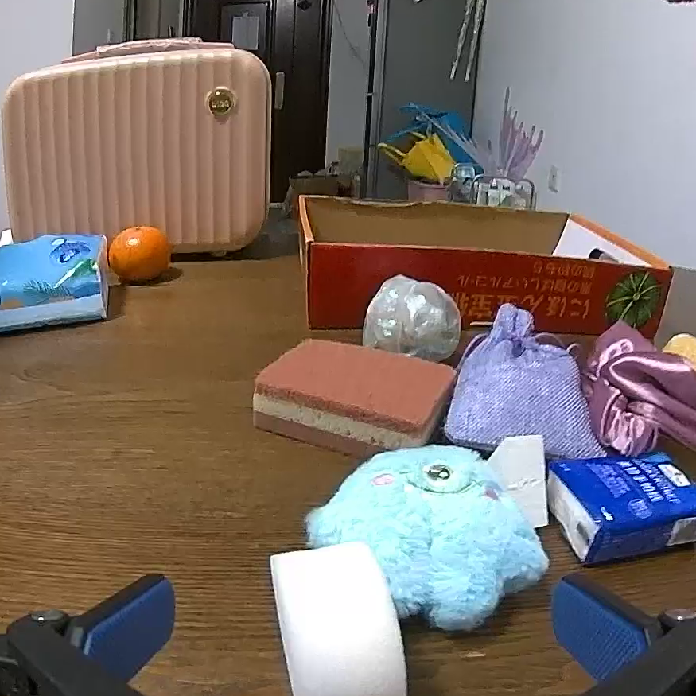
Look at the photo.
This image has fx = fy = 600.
1. How wide is the pink sponge where the fingers would close on it? Reply in plain English.
Close to 10.1 centimeters.
2. Looking at this photo, is the blue wipes pack or the pink suitcase farther from where the picture was taken? Reply in plain English.
The pink suitcase lies farther out.
3. Which is farther out, the blue plush monster or the white foam roll? Reply in plain English.
The blue plush monster, I'd say.
4. Which lies at the greater depth: the pink sponge or the open orange cardboard box? Reply in plain English.
I think the open orange cardboard box.
5. Which of the pearly ball and the lilac pouch is the camera farther from? Reply in plain English.
The farther one is the pearly ball.
